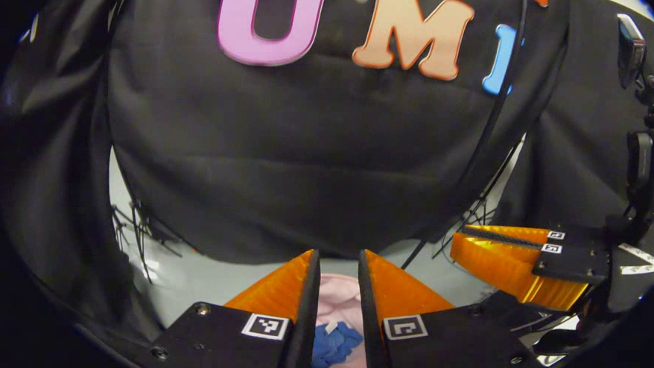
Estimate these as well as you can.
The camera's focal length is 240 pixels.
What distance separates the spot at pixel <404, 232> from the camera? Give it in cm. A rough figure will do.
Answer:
~91 centimetres.
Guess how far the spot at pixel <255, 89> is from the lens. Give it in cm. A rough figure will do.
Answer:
~53 centimetres.
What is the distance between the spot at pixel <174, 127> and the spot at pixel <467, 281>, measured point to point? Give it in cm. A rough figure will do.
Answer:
~145 centimetres.
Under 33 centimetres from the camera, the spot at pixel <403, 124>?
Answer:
No.
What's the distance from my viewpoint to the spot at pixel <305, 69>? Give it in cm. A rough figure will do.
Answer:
~51 centimetres.
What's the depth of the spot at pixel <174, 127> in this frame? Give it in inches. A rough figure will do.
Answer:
~22 inches.
